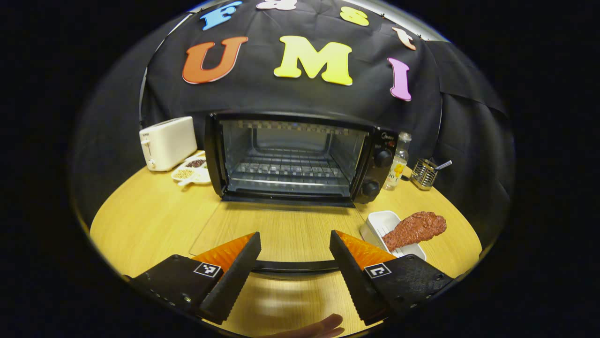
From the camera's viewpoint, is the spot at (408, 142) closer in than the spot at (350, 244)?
nope
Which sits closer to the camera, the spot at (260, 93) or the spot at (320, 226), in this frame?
spot at (320, 226)
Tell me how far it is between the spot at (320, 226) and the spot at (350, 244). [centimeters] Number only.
14.9
